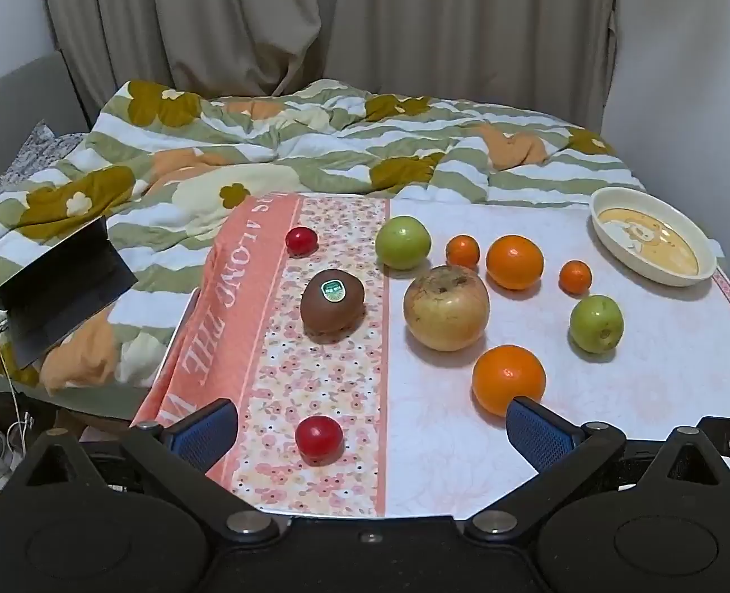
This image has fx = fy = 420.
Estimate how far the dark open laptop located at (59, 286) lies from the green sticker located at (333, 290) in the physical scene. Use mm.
702 millimeters

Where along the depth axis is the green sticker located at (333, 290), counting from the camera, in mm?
354 millimeters

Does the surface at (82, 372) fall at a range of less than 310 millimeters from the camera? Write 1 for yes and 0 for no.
0

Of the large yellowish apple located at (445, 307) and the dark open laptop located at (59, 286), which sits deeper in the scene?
The dark open laptop

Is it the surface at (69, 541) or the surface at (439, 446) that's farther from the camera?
The surface at (439, 446)

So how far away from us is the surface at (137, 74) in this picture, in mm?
1288 millimeters

